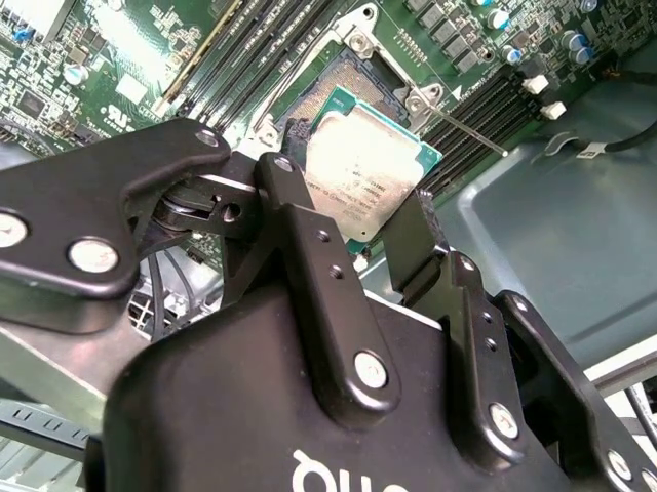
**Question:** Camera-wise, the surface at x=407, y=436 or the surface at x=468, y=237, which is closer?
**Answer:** surface at x=407, y=436

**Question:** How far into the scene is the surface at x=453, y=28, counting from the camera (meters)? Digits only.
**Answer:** 0.205

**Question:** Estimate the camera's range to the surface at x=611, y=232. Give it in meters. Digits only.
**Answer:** 0.179

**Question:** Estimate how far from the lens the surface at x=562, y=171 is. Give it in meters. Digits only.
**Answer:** 0.219

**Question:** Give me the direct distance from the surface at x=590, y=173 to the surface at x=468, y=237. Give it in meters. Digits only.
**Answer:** 0.069

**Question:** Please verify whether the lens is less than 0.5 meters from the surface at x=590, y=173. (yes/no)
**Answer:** Yes.

